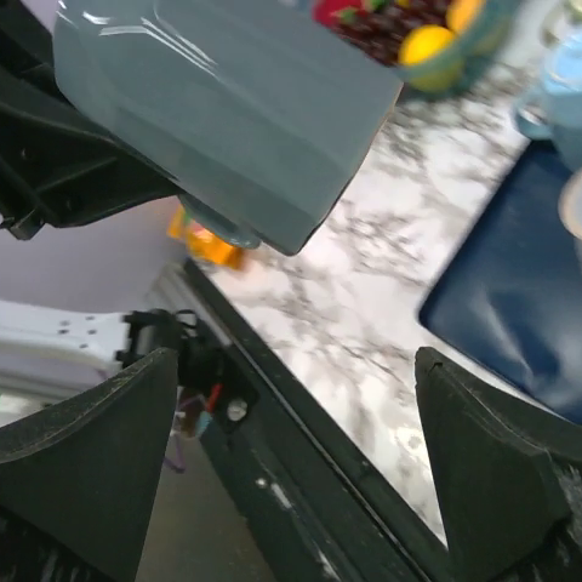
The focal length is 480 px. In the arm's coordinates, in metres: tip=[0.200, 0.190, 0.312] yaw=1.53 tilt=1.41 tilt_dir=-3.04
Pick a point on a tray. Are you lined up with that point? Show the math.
Tray: at (512, 303)
Going straight down, the gripper lands at: (563, 462)
Gap right in the picture ≈ -0.011 m
Gap up in the picture ≈ 0.136 m
Picture right, in the arm's axes = (cos(yaw), sin(yaw)) = (cos(1.53), sin(1.53)) = (0.041, 0.999)
Picture up, in the arm's axes = (-sin(yaw), cos(yaw)) = (-0.999, 0.041)
Move = gap right × picture right + gap up × picture up = -0.011 × (0.041, 0.999) + 0.136 × (-0.999, 0.041) = (-0.136, -0.005) m
New position = tip + move = (0.200, 0.190) + (-0.136, -0.005) = (0.064, 0.185) m
Length of the move = √((-0.136)² + (-0.005)²) = 0.136 m
Lined up (within 0.02 m)? 0.136 ≥ 0.02, so no
